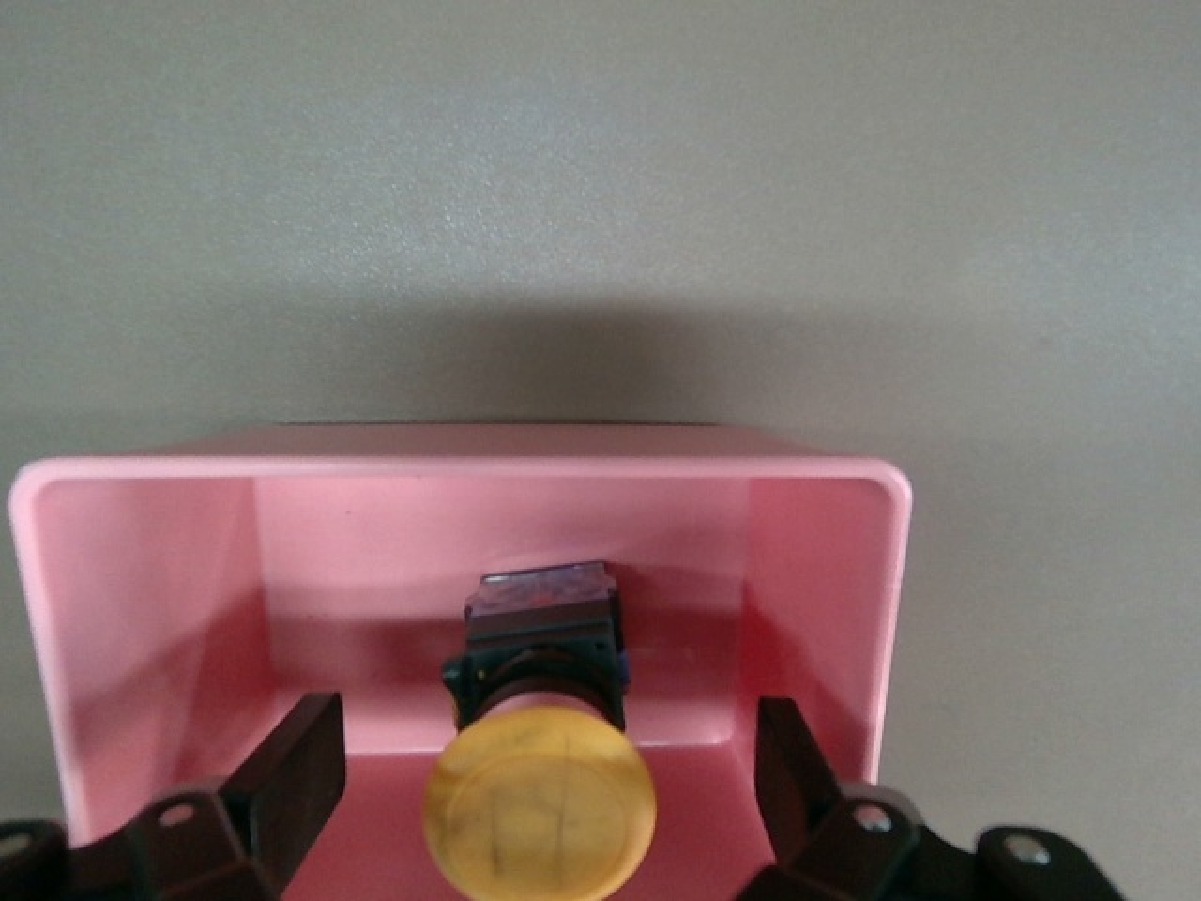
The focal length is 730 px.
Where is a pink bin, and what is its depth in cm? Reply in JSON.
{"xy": [214, 580], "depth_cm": 16.1}
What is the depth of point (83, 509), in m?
0.118
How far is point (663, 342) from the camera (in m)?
0.185
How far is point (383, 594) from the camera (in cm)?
19.0
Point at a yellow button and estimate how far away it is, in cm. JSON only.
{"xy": [539, 796], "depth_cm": 11.4}
